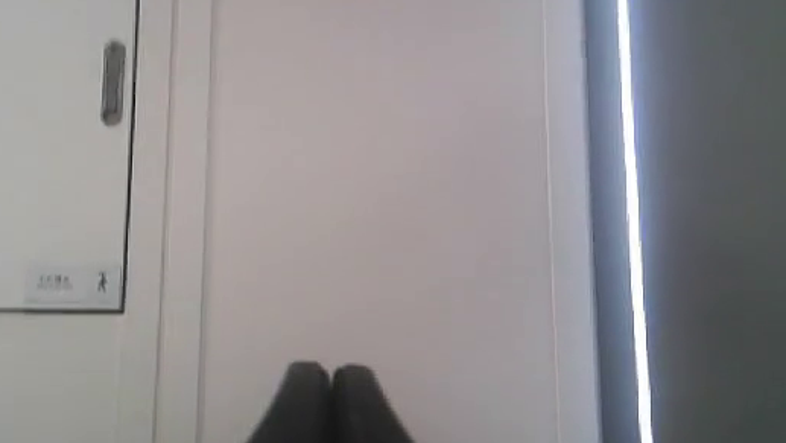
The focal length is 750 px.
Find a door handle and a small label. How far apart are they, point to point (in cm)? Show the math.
Door handle: at (113, 84), depth ≈ 100.3 cm
Small label: at (69, 283), depth ≈ 98.4 cm
Difference across the image ≈ 26.9 cm
Depth difference = 100.3 - 98.4 = 1.9 cm
Straight-line distance = √(difference across the image² + depth difference²) = √(26.9² + 1.9²) = 27.0 cm
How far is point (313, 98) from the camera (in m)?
1.049
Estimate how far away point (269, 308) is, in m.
1.028
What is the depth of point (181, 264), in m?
1.018
